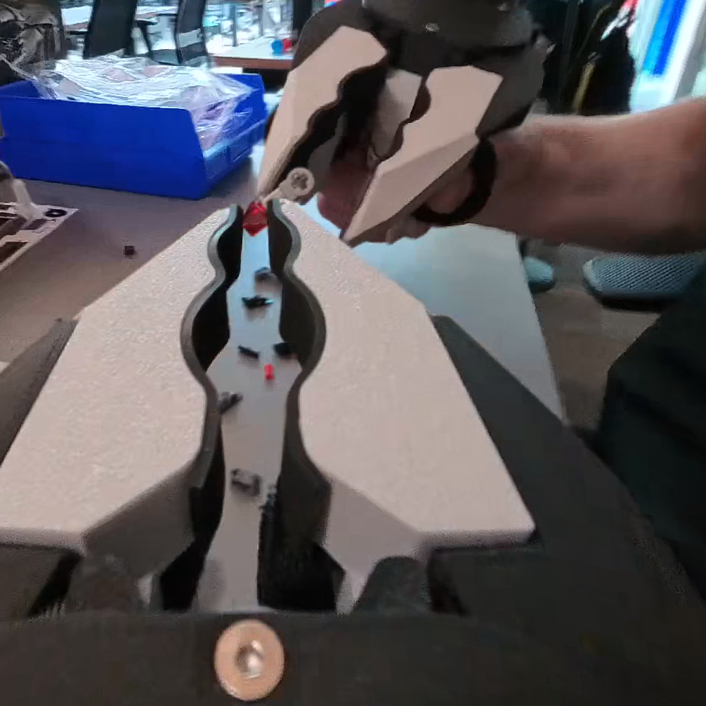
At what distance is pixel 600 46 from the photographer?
191.6 cm

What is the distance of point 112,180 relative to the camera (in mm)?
582

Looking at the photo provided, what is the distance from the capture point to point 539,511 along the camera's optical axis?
0.074 meters

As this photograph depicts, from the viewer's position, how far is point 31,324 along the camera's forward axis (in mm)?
374

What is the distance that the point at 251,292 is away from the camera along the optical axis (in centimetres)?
43.7

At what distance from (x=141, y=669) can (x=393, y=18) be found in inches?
9.44

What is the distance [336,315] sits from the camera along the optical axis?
96mm

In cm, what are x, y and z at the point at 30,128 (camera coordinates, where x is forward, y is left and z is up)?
(55.3, 36.7, 25.3)

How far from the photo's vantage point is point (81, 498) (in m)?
0.065

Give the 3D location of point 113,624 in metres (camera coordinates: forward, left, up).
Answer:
(0.053, 0.023, -0.024)

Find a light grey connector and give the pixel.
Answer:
(293, 183)

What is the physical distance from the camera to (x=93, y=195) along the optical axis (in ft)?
1.875

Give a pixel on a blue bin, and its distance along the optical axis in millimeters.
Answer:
[120, 133], 538 millimeters
